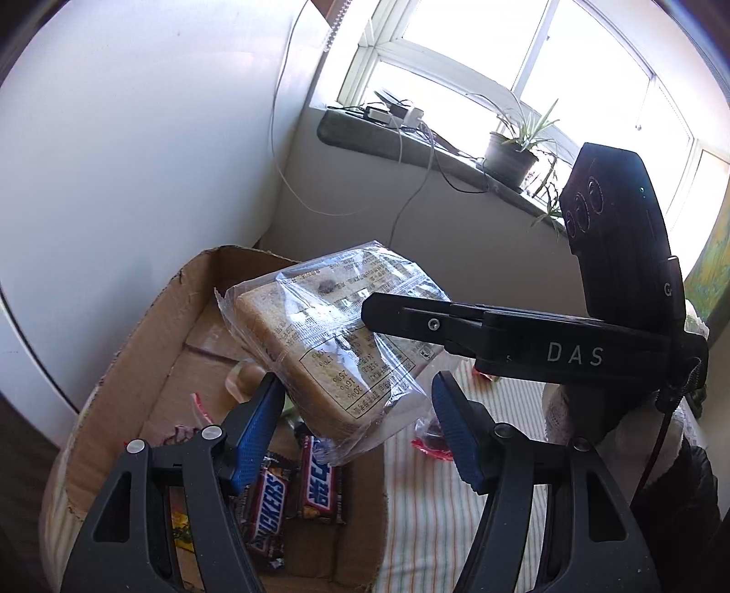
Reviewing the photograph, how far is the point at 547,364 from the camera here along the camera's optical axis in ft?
0.231

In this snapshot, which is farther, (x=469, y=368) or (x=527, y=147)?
(x=527, y=147)

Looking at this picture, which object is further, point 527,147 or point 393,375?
point 527,147

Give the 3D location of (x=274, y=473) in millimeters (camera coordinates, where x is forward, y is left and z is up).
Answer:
(151, 55, -109)

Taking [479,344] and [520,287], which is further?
[520,287]

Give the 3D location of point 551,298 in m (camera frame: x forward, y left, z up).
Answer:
(0.732, -0.603, 0.016)

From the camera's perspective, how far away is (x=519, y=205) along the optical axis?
1.929 ft

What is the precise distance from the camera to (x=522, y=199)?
0.578 metres

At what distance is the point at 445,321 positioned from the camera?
0.335ft

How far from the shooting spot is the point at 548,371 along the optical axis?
7.0cm

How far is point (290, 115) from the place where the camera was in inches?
17.96

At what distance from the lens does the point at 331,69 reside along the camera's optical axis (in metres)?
0.495

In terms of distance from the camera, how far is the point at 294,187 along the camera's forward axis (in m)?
0.617

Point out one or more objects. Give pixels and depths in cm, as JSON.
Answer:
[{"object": "striped cloth", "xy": [434, 516], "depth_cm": 17.4}, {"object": "cardboard box", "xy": [151, 356], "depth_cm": 16.2}]

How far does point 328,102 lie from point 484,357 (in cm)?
83.5

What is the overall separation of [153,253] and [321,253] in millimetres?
502

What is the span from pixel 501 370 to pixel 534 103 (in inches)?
64.33

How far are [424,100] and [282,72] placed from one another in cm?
105.6
